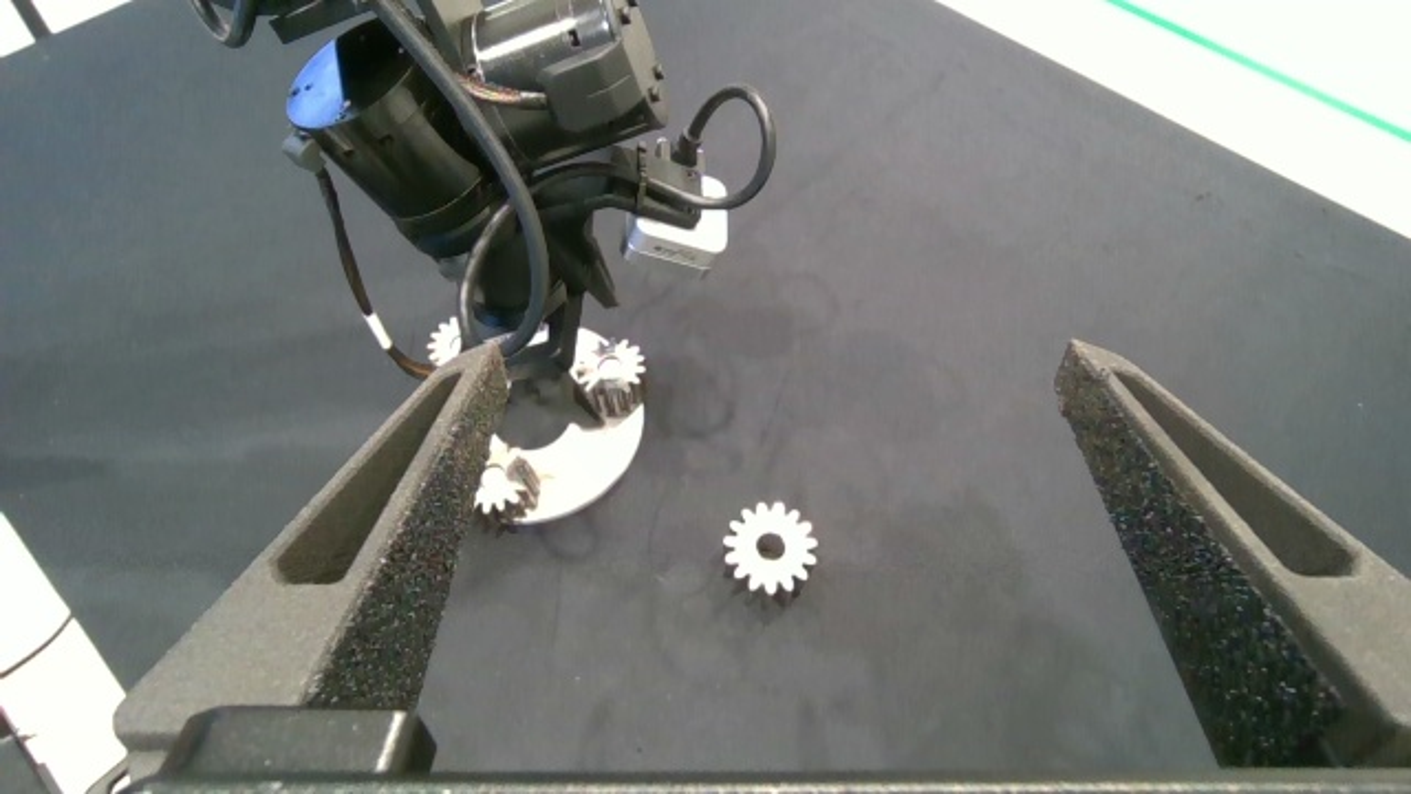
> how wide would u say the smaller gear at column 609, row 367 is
4.0 cm.
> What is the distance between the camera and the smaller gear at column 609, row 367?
44.2 cm.
